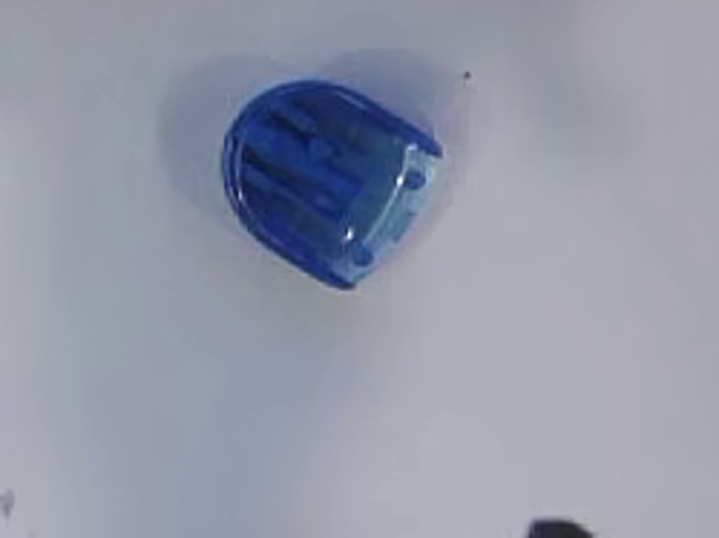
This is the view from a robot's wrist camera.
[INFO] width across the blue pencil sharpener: 40 millimetres
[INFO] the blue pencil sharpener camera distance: 280 millimetres
